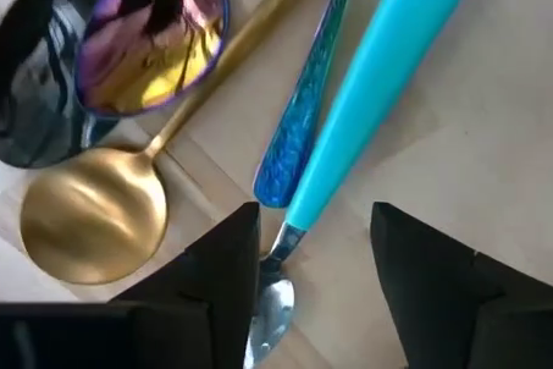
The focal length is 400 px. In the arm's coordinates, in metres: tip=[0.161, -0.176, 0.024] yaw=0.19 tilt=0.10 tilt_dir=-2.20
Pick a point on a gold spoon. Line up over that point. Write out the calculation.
Gold spoon: at (92, 216)
Spot straight below the gripper: (320, 171)
Gap right in the image ≈ -0.090 m
Gap up in the image ≈ -0.025 m
Image right, in the arm's axes = (cos(yaw), sin(yaw)) = (cos(0.19), sin(0.19)) = (0.982, 0.189)
Image up, in the arm's axes = (-sin(yaw), cos(yaw)) = (-0.189, 0.982)
Move = gap right · image right + gap up · image up = -0.090 · (0.982, 0.189) + (-0.025) · (-0.189, 0.982) = (-0.084, -0.042) m
New position = tip + move = (0.161, -0.176) + (-0.084, -0.042) = (0.077, -0.218) m
Length of the move = √((-0.084)² + (-0.042)²) = 0.094 m
Lined up to begin with (within 0.02 m)? 0.094 ≥ 0.02, so no
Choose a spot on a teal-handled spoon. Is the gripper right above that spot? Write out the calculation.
Teal-handled spoon: at (387, 51)
Spot straight below the gripper: (320, 171)
Gap right in the image ≈ 0.018 m
Gap up in the image ≈ 0.041 m
Image right, in the arm's axes = (cos(yaw), sin(yaw)) = (cos(0.19), sin(0.19)) = (0.982, 0.189)
Image up, in the arm's axes = (-sin(yaw), cos(yaw)) = (-0.189, 0.982)
Move = gap right · image right + gap up · image up = 0.018 · (0.982, 0.189) + 0.041 · (-0.189, 0.982) = (0.010, 0.044) m
New position = tip + move = (0.161, -0.176) + (0.010, 0.044) = (0.171, -0.132) m
Length of the move = √(0.010² + 0.044²) = 0.045 m
Lined up (within 0.02 m)? 0.045 ≥ 0.02, so no
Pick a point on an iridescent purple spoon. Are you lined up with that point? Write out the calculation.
Iridescent purple spoon: at (155, 39)
Spot straight below the gripper: (320, 171)
Gap right in the image ≈ -0.052 m
Gap up in the image ≈ 0.045 m
Image right, in the arm's axes = (cos(yaw), sin(yaw)) = (cos(0.19), sin(0.19)) = (0.982, 0.189)
Image up, in the arm's axes = (-sin(yaw), cos(yaw)) = (-0.189, 0.982)
Move = gap right · image right + gap up · image up = -0.052 · (0.982, 0.189) + 0.045 · (-0.189, 0.982) = (-0.060, 0.034) m
New position = tip + move = (0.161, -0.176) + (-0.060, 0.034) = (0.101, -0.142) m
Length of the move = √((-0.060)² + 0.034²) = 0.069 m
Lined up (within 0.02 m)? 0.069 ≥ 0.02, so no
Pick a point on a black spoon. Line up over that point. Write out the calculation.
Black spoon: at (23, 113)
Spot straight below the gripper: (320, 171)
Gap right in the image ≈ -0.098 m
Gap up in the image ≈ 0.022 m
Image right, in the arm's axes = (cos(yaw), sin(yaw)) = (cos(0.19), sin(0.19)) = (0.982, 0.189)
Image up, in the arm's axes = (-sin(yaw), cos(yaw)) = (-0.189, 0.982)
Move = gap right · image right + gap up · image up = -0.098 · (0.982, 0.189) + 0.022 · (-0.189, 0.982) = (-0.100, 0.003) m
New position = tip + move = (0.161, -0.176) + (-0.100, 0.003) = (0.061, -0.173) m
Length of the move = √((-0.100)² + 0.003²) = 0.100 m
Lined up to begin with (within 0.02 m)? 0.100 ≥ 0.02, so no
